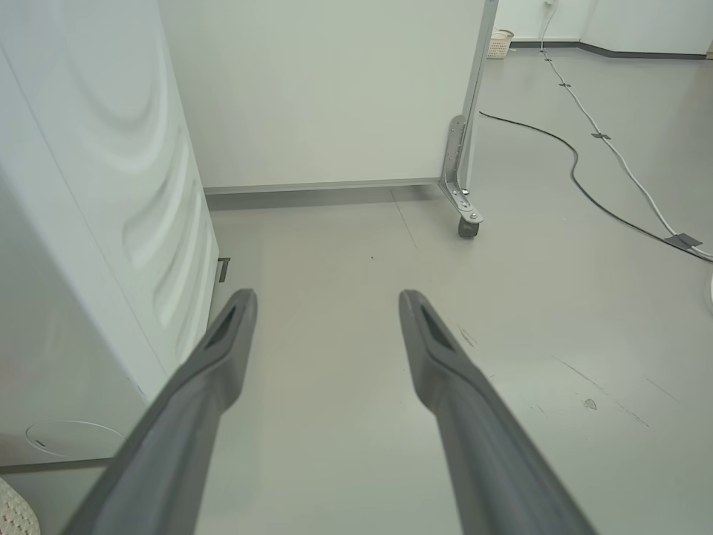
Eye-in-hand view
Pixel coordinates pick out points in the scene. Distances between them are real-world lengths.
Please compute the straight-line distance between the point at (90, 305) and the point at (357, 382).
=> 0.409 m
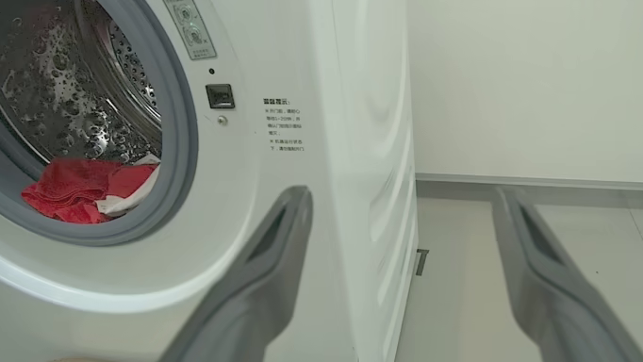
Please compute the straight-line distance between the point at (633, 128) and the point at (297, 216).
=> 0.997 m
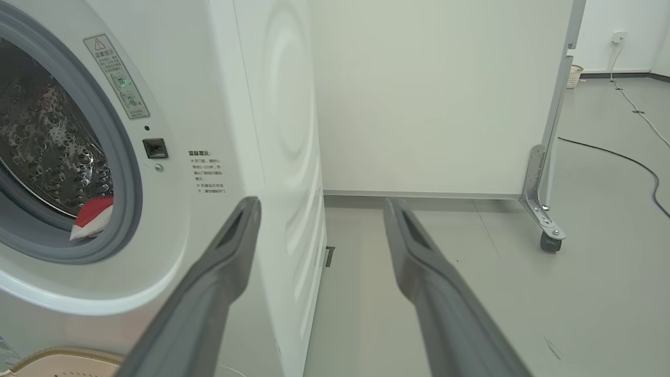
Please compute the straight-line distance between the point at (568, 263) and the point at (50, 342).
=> 1.097 m
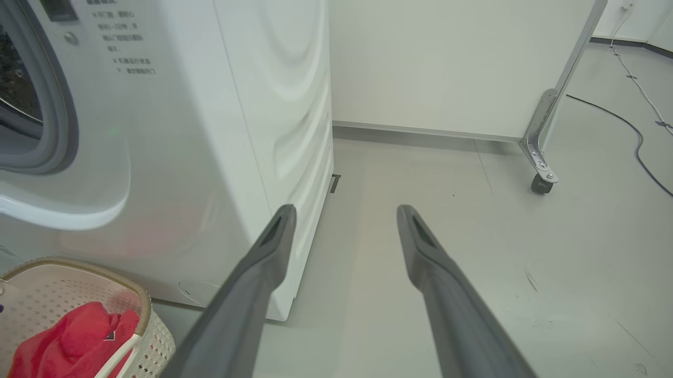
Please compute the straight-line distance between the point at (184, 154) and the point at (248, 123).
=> 0.067 m
